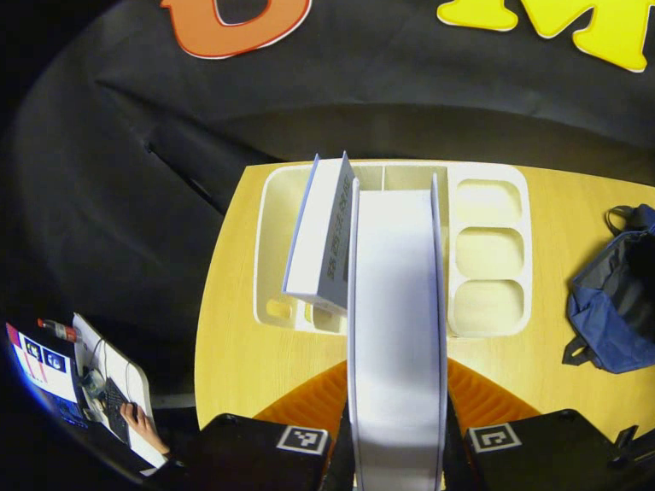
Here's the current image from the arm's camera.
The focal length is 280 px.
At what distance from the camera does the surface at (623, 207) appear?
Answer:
31.5 centimetres
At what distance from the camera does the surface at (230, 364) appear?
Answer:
46.8 centimetres
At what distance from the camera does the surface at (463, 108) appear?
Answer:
34.0 centimetres
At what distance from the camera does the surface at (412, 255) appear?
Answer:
10.8 centimetres
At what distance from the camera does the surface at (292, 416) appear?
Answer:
8.5 centimetres
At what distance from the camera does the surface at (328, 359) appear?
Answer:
42.0 centimetres
